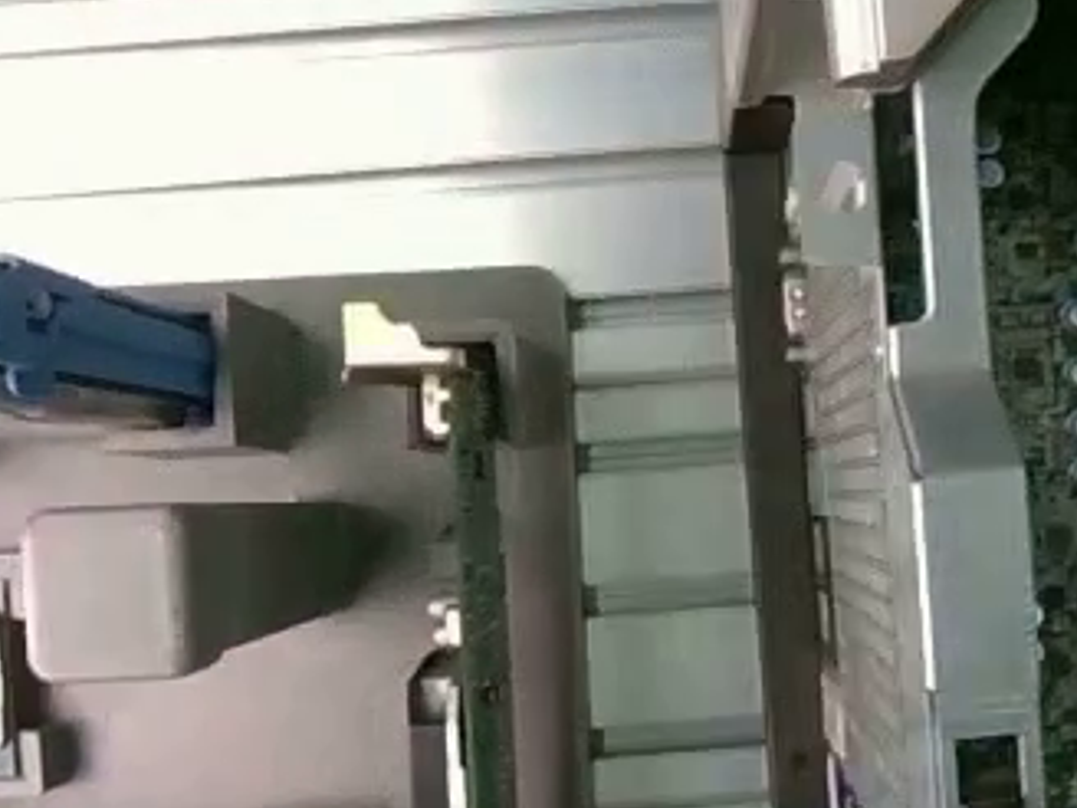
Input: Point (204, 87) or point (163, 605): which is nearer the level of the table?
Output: Point (204, 87).
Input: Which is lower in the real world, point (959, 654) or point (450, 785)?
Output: Point (450, 785).
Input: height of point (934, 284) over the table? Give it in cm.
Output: 15.0 centimeters.
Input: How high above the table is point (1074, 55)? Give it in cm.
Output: 2.0 centimeters.
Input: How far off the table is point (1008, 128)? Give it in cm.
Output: 1.6 centimeters.
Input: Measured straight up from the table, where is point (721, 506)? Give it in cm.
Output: 0.0 centimeters.
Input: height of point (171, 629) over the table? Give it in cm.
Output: 14.5 centimeters.
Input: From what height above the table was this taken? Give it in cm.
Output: 35.8 centimeters.
